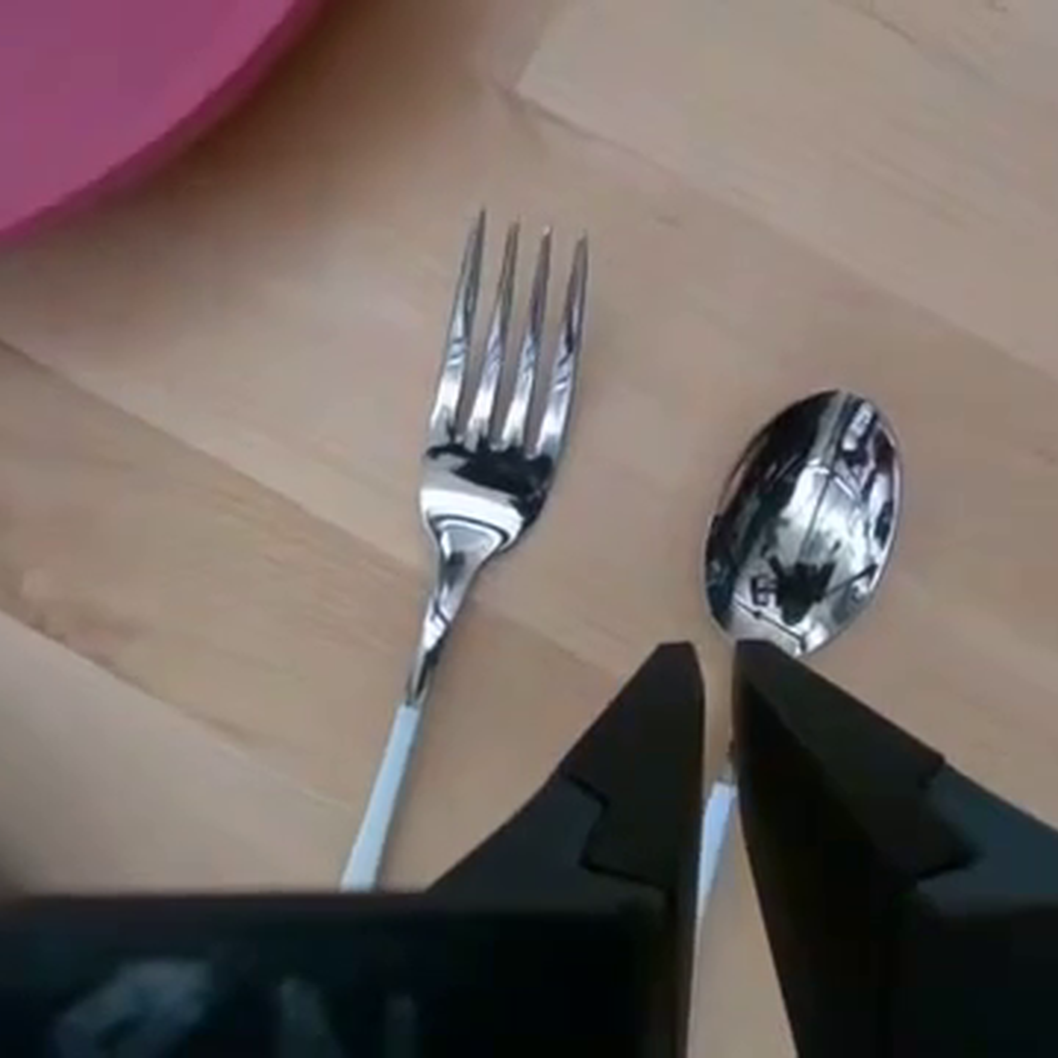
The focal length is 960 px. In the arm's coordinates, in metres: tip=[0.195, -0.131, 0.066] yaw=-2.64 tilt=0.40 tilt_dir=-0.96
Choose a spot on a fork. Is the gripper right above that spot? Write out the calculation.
Fork: at (489, 442)
Where the gripper would land: (707, 644)
Offset right in the image ≈ -0.043 m
Offset up in the image ≈ 0.038 m
Image right, in the arm's axes = (cos(yaw), sin(yaw)) = (cos(-2.64), sin(-2.64)) = (-0.877, -0.481)
Image up, in the arm's axes = (-sin(yaw), cos(yaw)) = (0.481, -0.877)
Move = offset right · image right + offset up · image up = -0.043 · (-0.877, -0.481) + 0.038 · (0.481, -0.877) = (0.056, -0.013) m
Target = tip + move = (0.195, -0.131) + (0.056, -0.013) = (0.251, -0.144) m
Length of the move = √(0.056² + (-0.013)²) = 0.057 m
Lined up (within 0.02 m)? 0.057 ≥ 0.02, so no
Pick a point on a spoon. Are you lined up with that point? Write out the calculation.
Spoon: at (806, 559)
Where the gripper would land: (707, 644)
Offset right in the image ≈ 0.017 m
Offset up in the image ≈ 0.016 m
Image right, in the arm's axes = (cos(yaw), sin(yaw)) = (cos(-2.64), sin(-2.64)) = (-0.877, -0.481)
Image up, in the arm's axes = (-sin(yaw), cos(yaw)) = (0.481, -0.877)
Move = offset right · image right + offset up · image up = 0.017 · (-0.877, -0.481) + 0.016 · (0.481, -0.877) = (-0.007, -0.022) m
Target = tip + move = (0.195, -0.131) + (-0.007, -0.022) = (0.188, -0.153) m
Length of the move = √((-0.007)² + (-0.022)²) = 0.023 m
Lined up (within 0.02 m)? 0.023 ≥ 0.02, so no
